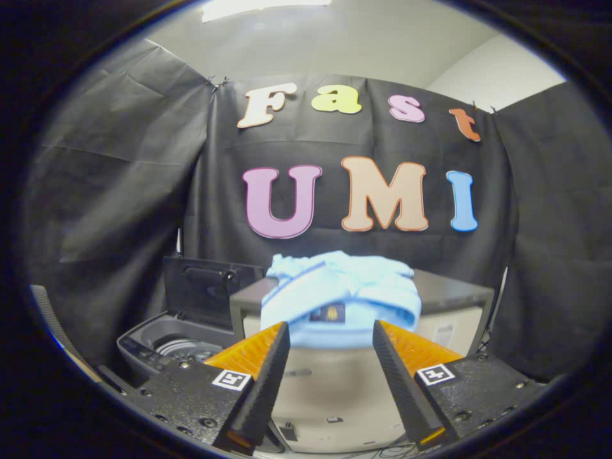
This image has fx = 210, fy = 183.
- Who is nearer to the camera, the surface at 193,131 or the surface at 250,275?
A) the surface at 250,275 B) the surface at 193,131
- A
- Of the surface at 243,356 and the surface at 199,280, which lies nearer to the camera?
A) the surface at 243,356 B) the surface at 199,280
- A
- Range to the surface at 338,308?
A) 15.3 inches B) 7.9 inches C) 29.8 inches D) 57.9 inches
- B
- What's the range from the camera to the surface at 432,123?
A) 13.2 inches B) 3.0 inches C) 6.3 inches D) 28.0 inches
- D
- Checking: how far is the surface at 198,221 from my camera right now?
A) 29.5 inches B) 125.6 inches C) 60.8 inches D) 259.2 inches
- A
